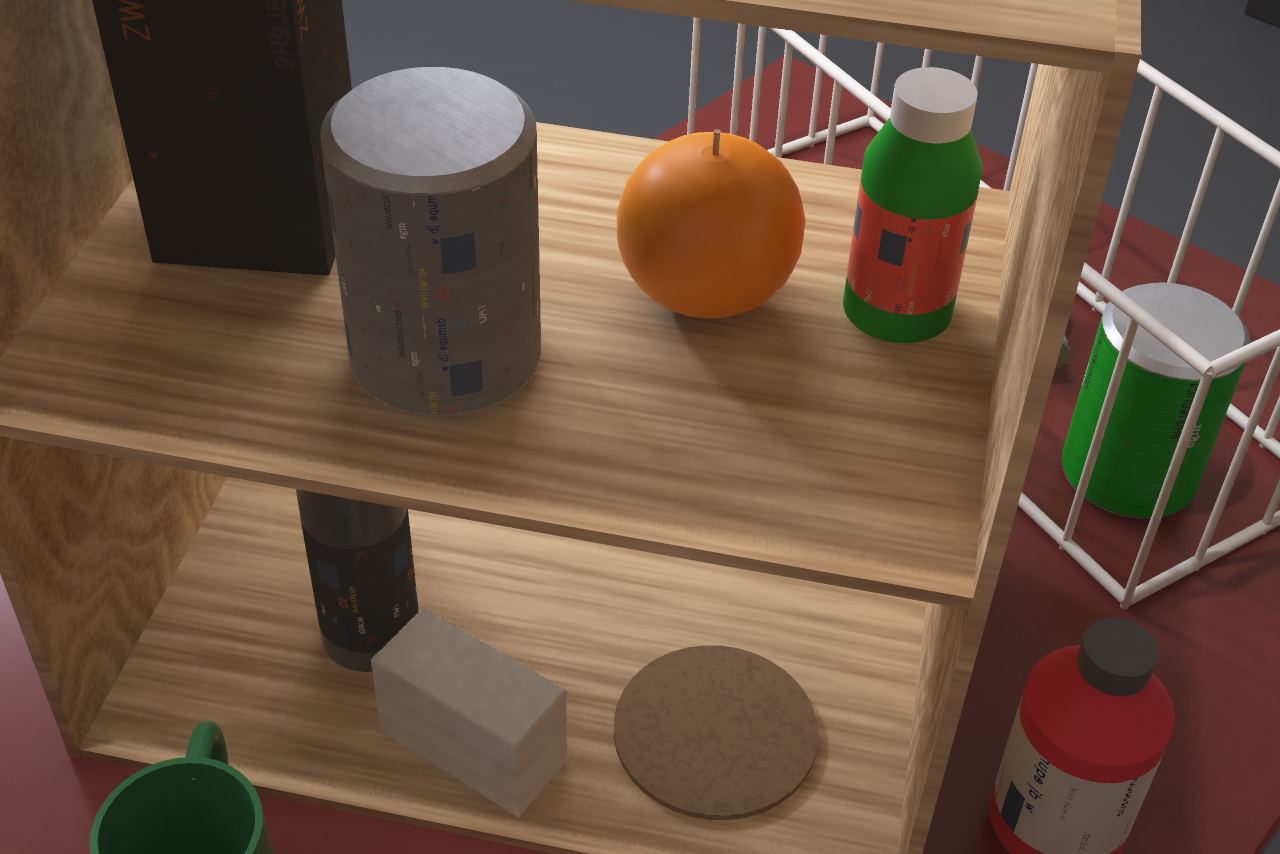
Query: What's the distance from my viewpoint to pixel (415,542)?
Result: 857 millimetres
Query: Between the bottle at (915,210) and the can at (436,238), what's the distance?
Result: 180 millimetres
Query: Let me check the distance from pixel (415,542) to the mug at (184,806).
Result: 207 millimetres
Query: If you stretched a string from pixel (563,527) straight to pixel (693,159), how long would it be?
Result: 151 millimetres
Query: Report the depth value at the bottle at (915,210).
Result: 611 millimetres
